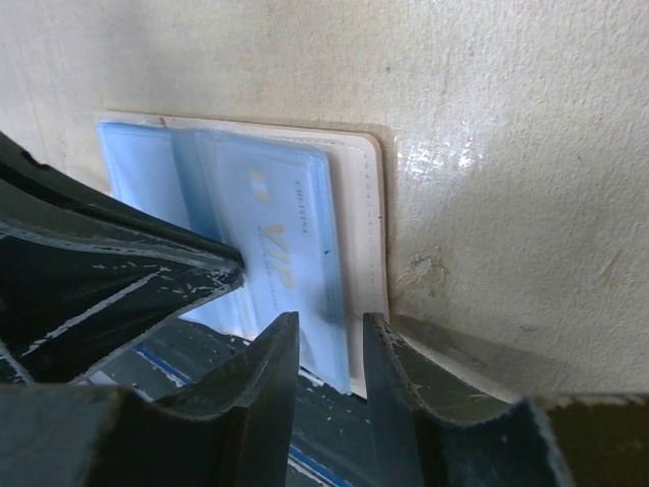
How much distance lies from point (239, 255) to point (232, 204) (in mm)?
22

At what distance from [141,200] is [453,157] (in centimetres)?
14.8

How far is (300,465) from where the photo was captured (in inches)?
8.79

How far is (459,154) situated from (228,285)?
10.6 cm

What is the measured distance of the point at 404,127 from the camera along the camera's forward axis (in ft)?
0.385

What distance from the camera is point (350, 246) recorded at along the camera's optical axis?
0.467 ft

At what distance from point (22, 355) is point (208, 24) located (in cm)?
11.8

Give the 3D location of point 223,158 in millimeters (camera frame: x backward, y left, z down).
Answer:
(-162, 37, -31)

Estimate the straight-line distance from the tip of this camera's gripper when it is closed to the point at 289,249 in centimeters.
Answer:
3.1

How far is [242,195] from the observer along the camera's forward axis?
16.2cm

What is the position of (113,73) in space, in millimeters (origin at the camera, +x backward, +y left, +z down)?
(-194, 92, -74)

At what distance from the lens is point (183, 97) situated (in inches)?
6.72

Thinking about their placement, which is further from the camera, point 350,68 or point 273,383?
point 350,68

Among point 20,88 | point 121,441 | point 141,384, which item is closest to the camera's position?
point 121,441

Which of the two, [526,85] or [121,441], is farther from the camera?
[526,85]

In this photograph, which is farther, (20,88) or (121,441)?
(20,88)

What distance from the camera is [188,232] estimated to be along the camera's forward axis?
169 millimetres

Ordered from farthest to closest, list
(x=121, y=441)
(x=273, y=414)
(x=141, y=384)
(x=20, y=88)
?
(x=141, y=384) > (x=20, y=88) > (x=273, y=414) > (x=121, y=441)

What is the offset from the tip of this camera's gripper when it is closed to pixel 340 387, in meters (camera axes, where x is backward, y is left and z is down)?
(-0.028, -0.005, 0.029)

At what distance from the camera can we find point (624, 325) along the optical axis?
0.102 m

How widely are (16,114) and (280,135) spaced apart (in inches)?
9.19

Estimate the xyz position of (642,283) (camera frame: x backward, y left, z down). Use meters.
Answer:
(-0.096, -0.071, 0.009)

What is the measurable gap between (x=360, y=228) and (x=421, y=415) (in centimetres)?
8.1

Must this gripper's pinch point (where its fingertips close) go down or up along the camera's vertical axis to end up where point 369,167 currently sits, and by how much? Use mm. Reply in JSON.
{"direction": "up", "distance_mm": 50}

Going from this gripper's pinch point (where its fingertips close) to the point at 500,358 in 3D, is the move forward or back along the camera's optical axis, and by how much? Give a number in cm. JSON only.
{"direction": "back", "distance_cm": 1.9}

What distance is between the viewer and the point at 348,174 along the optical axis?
0.133m

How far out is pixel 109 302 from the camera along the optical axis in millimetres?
148
